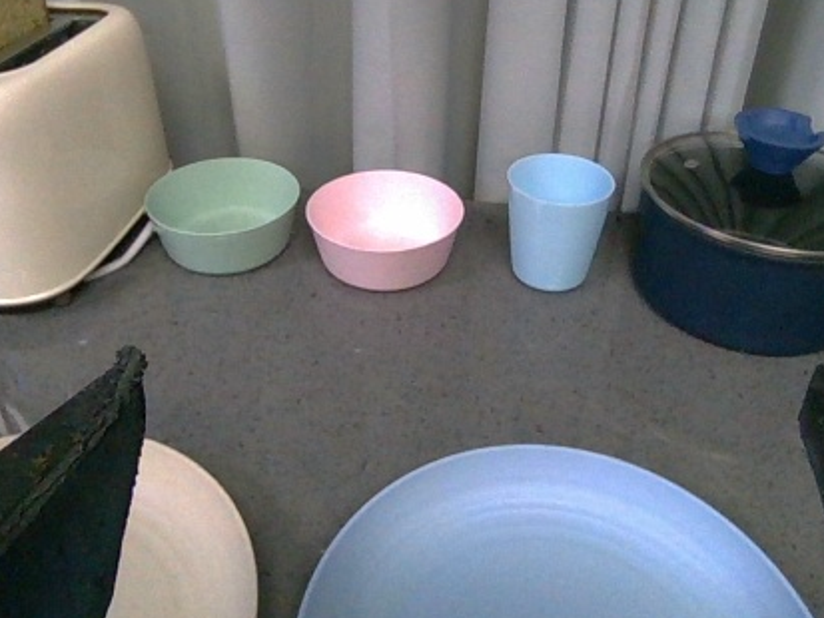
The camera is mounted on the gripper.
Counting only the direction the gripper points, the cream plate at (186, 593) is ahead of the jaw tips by 147 millimetres.
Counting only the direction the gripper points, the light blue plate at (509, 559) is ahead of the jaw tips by 174 millimetres.
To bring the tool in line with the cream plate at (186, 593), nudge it left.
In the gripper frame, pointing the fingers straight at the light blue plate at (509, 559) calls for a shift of 44 millimetres to the right and 272 millimetres down.
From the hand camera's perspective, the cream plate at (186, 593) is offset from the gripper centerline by 262 millimetres down.
